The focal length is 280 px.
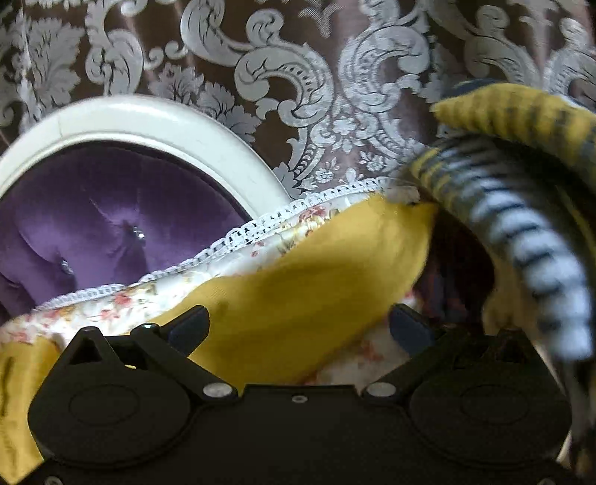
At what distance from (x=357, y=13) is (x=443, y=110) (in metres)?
0.109

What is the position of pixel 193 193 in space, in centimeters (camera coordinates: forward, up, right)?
(21.5, 4.3, -8.8)

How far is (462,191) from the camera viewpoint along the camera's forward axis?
0.100 m

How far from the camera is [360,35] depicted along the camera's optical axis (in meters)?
0.157

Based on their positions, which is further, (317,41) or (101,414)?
(317,41)

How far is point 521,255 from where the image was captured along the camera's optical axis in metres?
0.068

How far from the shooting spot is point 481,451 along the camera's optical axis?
0.031 metres

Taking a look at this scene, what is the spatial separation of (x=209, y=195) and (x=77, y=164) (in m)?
0.130

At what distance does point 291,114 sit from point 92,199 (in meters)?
0.187

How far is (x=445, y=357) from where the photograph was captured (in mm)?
67

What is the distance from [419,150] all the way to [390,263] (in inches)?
5.04

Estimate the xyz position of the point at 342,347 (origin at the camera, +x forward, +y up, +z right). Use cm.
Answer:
(13.5, -5.2, 2.2)

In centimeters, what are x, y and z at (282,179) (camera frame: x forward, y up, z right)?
(25.3, 6.2, -1.7)

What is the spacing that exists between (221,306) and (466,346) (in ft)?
0.467

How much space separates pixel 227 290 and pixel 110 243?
0.123 metres

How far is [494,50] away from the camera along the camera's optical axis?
0.452 feet

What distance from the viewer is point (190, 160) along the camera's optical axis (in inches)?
8.20

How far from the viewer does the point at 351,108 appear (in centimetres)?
20.4

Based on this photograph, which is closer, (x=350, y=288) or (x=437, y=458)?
(x=437, y=458)

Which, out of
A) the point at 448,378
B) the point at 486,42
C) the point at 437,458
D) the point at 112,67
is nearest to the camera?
the point at 437,458

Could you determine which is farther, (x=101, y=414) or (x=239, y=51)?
(x=239, y=51)

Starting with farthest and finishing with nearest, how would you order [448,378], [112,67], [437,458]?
[112,67] → [448,378] → [437,458]

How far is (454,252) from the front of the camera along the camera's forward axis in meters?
0.137
